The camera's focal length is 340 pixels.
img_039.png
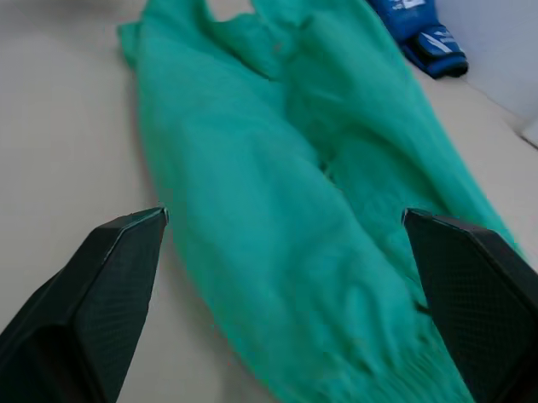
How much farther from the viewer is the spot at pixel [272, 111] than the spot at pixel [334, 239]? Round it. From the camera, the spot at pixel [272, 111] is more distant than the spot at pixel [334, 239] by 0.09 m.
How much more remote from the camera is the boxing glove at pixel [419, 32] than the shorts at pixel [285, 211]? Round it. With the shorts at pixel [285, 211] set to zero depth, the boxing glove at pixel [419, 32] sits at 0.41 m.
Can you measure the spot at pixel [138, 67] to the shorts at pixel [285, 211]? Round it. The vector from the spot at pixel [138, 67] to the shorts at pixel [285, 211] has a length of 0.14 m.
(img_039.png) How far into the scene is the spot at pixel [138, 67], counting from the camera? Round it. The spot at pixel [138, 67] sits 0.22 m from the camera.
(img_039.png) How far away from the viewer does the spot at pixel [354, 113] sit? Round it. Looking through the camera, the spot at pixel [354, 113] is about 0.22 m away.
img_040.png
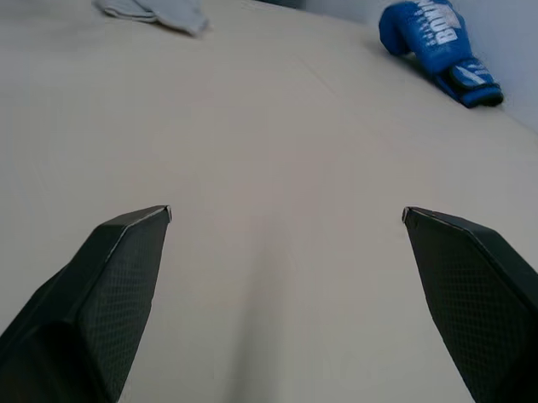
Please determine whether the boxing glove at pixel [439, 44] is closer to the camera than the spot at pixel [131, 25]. No.
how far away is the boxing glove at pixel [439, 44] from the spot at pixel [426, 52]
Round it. The boxing glove at pixel [439, 44] lies at a distance from the spot at pixel [426, 52] of about 0.03 m.
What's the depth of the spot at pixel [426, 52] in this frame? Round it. In camera coordinates, the spot at pixel [426, 52] has a depth of 0.60 m.
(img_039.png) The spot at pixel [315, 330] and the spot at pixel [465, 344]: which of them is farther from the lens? Comparing the spot at pixel [315, 330] with the spot at pixel [465, 344], the object at greater depth is the spot at pixel [315, 330].
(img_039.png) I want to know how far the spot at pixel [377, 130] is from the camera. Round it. From the lens, the spot at pixel [377, 130] is about 0.21 m away.
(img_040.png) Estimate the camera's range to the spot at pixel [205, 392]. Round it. From the lens, the spot at pixel [205, 392] is about 0.13 m away.
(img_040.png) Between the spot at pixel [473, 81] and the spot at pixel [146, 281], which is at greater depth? Of the spot at pixel [473, 81] and the spot at pixel [146, 281], the camera is farther from the spot at pixel [473, 81].
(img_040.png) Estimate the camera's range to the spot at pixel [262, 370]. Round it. The picture puts the spot at pixel [262, 370] at a depth of 0.14 m.
